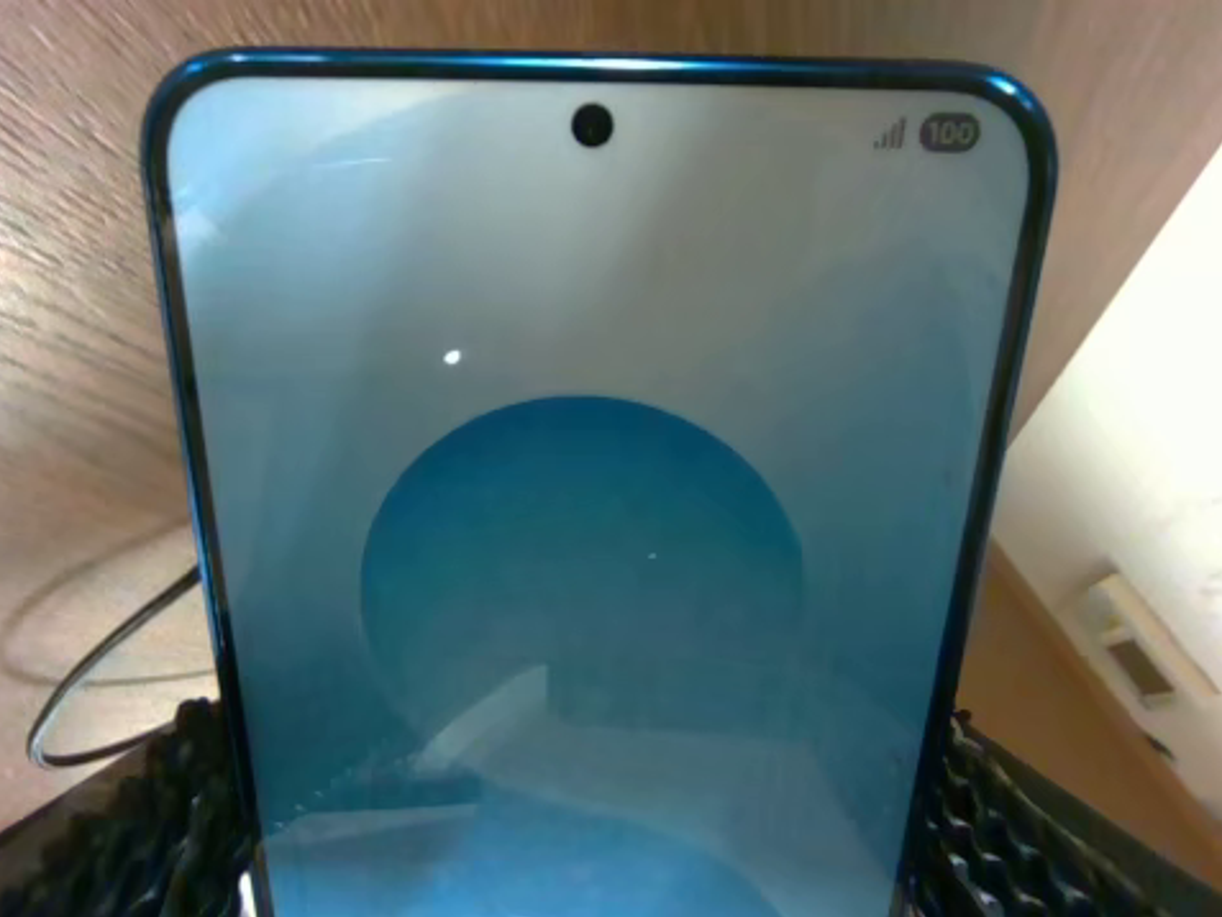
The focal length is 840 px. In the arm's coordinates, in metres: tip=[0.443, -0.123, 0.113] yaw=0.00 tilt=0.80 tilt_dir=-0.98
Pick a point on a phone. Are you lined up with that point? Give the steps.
Phone: at (600, 298)
Spot straight below the gripper: (590, 756)
Gap right in the image ≈ 0.017 m
Gap up in the image ≈ 0.041 m
Image right, in the arm's axes = (cos(yaw), sin(yaw)) = (cos(0.00), sin(0.00)) = (1.000, 0.000)
Image up, in the arm's axes = (-sin(yaw), cos(yaw)) = (0.000, 1.000)
Move = gap right * image right + gap up * image up = 0.017 * (1.000, 0.000) + 0.041 * (0.000, 1.000) = (0.017, 0.041) m
Goal = tip + move = (0.443, -0.123) + (0.017, 0.041) = (0.460, -0.082) m
Distance to move = sqrt(0.017^2 + 0.041^2) = 0.044 m
Lined up (within 0.02 m)? 0.044 >= 0.02, so no
